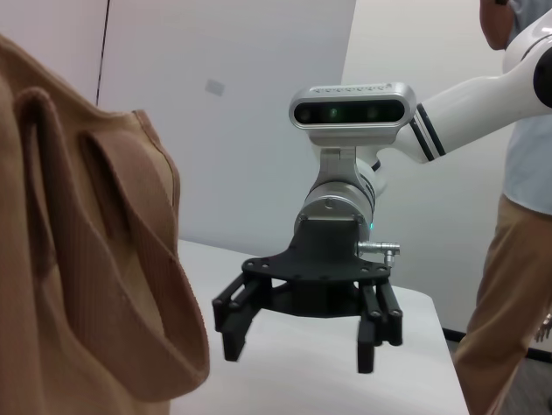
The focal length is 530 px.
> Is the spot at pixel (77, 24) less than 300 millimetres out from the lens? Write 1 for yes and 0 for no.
0
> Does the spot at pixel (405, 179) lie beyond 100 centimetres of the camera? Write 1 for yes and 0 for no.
1
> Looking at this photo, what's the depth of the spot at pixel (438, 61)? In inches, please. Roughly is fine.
About 78 inches from the camera.
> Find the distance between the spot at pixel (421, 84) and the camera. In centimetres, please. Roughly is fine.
Looks like 200 centimetres.
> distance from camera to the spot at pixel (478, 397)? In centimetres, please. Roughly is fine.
Close to 125 centimetres.
